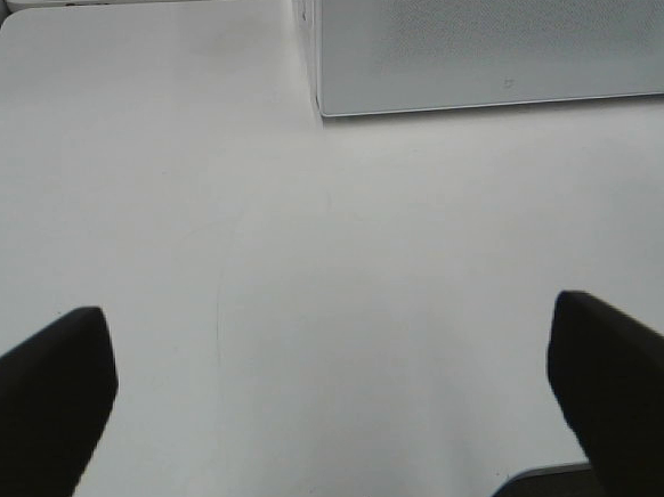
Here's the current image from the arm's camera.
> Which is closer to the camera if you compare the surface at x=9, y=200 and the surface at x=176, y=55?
The surface at x=9, y=200.
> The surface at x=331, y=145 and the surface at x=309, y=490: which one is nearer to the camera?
The surface at x=309, y=490.
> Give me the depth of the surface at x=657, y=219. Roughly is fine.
~0.47 meters.
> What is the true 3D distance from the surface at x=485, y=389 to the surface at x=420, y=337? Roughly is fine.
~0.05 meters.
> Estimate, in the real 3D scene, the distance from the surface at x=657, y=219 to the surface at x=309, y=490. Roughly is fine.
~0.36 meters.
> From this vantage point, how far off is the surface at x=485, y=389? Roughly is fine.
~0.38 meters.
